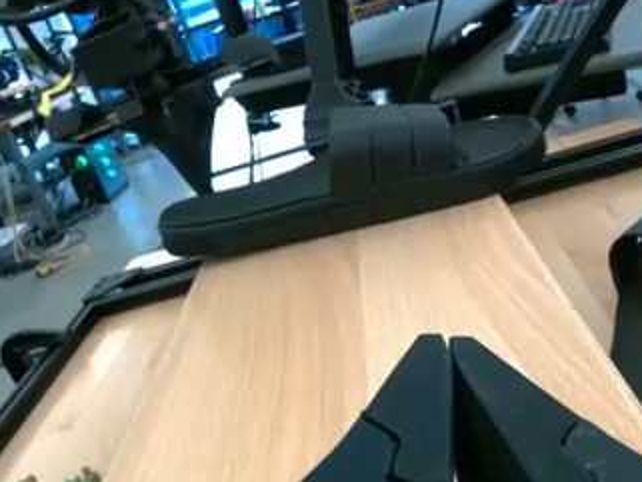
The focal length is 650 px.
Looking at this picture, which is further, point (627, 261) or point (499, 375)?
point (627, 261)

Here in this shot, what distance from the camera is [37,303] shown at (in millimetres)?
3576

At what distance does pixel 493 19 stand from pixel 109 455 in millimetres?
1094

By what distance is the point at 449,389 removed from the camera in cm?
8.3

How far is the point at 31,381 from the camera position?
0.699m

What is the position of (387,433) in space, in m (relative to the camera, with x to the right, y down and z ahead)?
(0.007, 0.021, 0.070)

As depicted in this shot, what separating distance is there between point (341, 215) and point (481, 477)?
37.9 cm

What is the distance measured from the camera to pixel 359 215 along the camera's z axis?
1.499ft

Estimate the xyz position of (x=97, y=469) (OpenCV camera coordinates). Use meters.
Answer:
(-0.179, 0.184, 0.540)

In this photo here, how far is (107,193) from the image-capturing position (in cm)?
501.9

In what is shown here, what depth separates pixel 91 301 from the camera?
836 mm

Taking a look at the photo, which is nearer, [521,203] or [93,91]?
[93,91]

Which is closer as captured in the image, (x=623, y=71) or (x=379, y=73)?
(x=623, y=71)

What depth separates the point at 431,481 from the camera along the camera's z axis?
60mm

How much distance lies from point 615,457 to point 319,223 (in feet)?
1.304

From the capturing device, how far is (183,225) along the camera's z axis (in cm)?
44.1

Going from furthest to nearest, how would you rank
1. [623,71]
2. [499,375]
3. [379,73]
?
[379,73] > [623,71] > [499,375]

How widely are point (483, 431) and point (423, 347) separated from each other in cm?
2.3

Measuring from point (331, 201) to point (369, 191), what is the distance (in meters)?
0.027

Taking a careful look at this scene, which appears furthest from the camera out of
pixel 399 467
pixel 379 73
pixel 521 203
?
pixel 379 73

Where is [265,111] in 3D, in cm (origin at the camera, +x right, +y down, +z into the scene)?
(-10.9, -26.2, 132.7)

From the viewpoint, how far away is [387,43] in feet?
3.911

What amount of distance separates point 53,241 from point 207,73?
4.291 m
